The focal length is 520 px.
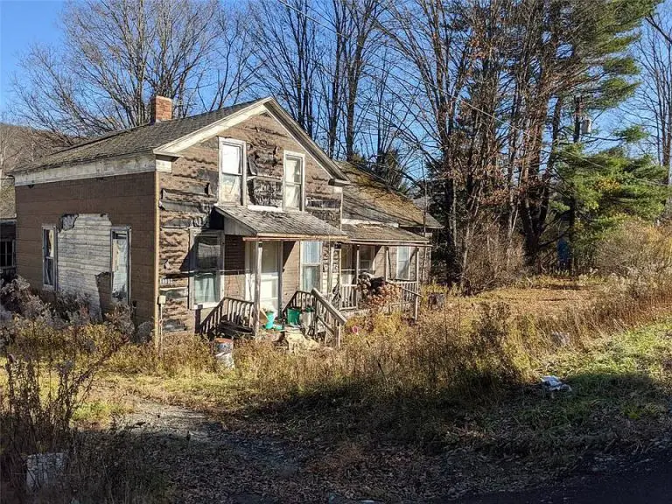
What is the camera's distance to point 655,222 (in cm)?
2903

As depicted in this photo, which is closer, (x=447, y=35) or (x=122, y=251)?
(x=122, y=251)

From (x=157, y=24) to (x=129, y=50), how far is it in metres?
2.61

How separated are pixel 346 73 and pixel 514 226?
1703 cm

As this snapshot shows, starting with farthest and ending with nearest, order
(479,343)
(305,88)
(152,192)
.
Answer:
(305,88) > (152,192) > (479,343)

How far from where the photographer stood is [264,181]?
1513cm

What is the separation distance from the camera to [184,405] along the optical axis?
8883mm

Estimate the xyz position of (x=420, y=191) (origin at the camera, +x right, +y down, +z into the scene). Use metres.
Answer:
(4.98, -3.59, 30.70)

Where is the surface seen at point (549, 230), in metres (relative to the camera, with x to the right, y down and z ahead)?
(14.20, -1.43, 34.72)

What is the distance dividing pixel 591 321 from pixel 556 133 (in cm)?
2276

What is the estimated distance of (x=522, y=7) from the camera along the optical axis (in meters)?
24.0

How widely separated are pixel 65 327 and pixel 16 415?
902 cm

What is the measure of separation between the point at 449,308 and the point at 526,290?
717 centimetres

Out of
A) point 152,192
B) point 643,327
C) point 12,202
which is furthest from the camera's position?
point 12,202

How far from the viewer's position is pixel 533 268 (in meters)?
29.7

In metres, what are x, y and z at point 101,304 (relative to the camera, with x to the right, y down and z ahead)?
(-6.38, 1.42, 14.20)

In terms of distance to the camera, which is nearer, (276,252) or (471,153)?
(276,252)

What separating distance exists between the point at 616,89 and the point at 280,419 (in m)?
28.6

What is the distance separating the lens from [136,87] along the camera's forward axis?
33156mm

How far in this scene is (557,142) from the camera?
28.3 metres

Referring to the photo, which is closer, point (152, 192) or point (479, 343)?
point (479, 343)

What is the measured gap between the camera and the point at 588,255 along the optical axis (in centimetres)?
2847

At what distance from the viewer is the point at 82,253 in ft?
49.0
